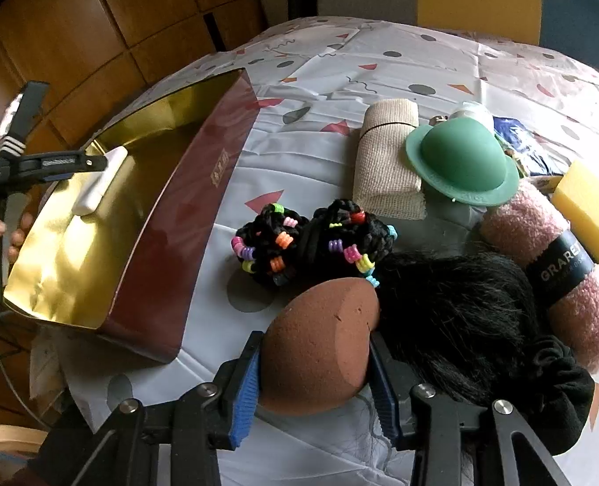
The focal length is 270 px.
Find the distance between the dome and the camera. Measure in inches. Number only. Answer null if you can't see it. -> 4.8
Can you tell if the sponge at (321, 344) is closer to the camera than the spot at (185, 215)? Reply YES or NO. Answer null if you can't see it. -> YES
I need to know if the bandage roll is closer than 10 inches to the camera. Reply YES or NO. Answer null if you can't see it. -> YES
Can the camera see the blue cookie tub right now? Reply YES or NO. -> NO
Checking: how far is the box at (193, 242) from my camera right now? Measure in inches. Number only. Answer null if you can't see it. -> 6.2
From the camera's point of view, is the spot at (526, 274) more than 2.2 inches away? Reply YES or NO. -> YES
